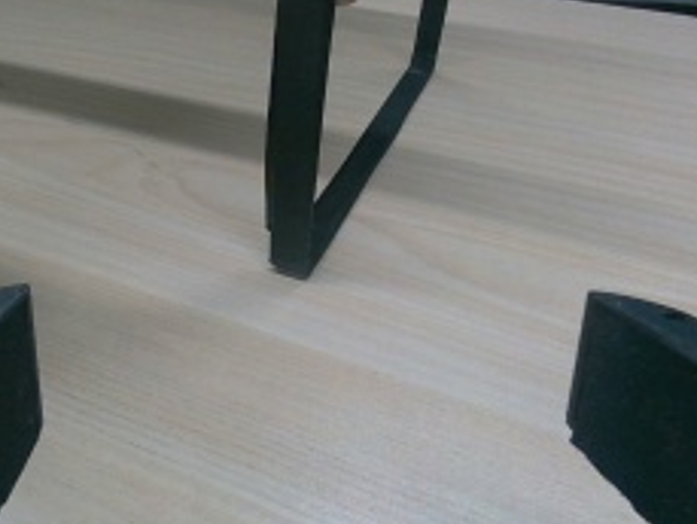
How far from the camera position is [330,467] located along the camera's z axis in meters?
0.12

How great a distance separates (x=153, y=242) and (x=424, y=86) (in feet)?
0.49

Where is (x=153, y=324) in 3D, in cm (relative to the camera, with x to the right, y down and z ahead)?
(-4.5, 1.4, 14.7)

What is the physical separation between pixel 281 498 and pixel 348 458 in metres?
0.01

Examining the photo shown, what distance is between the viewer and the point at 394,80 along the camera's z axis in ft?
0.95

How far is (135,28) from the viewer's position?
32.9 cm

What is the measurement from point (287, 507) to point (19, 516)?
0.149 ft

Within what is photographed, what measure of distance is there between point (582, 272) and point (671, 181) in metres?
0.07

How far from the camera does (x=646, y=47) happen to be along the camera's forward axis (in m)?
0.35

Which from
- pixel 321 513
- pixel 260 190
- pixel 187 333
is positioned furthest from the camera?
pixel 260 190

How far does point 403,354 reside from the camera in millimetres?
149

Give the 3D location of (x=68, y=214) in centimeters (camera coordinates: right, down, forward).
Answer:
(-8.0, -1.4, 18.0)

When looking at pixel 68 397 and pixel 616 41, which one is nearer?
pixel 68 397

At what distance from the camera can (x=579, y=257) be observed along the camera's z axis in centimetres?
18.9

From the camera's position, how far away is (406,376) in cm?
14.3

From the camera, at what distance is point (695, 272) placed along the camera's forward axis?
188 millimetres

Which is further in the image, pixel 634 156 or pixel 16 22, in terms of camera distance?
pixel 16 22

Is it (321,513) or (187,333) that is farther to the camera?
(187,333)

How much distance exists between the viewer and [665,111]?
0.926 ft

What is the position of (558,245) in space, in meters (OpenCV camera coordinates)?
(0.056, -0.004, 0.193)

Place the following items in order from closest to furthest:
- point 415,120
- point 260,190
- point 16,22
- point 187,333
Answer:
point 187,333, point 260,190, point 415,120, point 16,22

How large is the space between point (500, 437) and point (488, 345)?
2.7 cm
